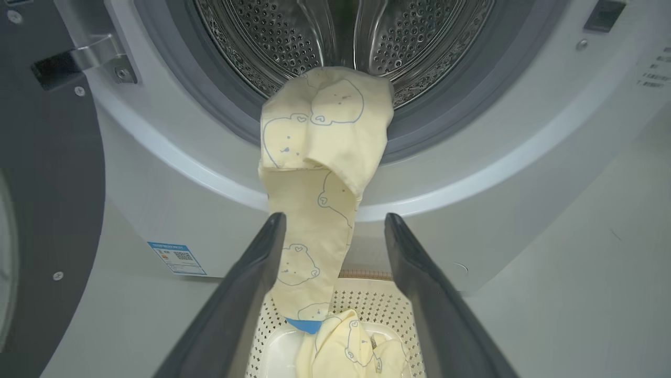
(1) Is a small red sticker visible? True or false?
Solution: False
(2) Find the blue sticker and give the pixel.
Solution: [176, 258]
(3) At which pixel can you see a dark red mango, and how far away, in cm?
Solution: No dark red mango in view
